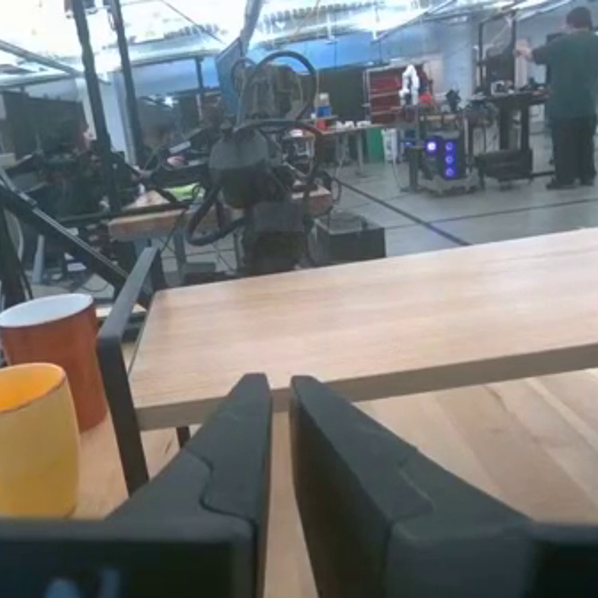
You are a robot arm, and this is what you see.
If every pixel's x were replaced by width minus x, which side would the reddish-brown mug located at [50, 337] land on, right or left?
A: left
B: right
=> B: right
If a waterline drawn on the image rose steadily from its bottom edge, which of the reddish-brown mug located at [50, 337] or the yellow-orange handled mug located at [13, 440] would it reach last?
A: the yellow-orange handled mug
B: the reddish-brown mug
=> B: the reddish-brown mug
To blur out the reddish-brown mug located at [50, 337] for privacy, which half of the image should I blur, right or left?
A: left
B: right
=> A: left
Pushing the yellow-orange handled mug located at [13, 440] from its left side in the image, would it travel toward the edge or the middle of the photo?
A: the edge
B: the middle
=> B: the middle
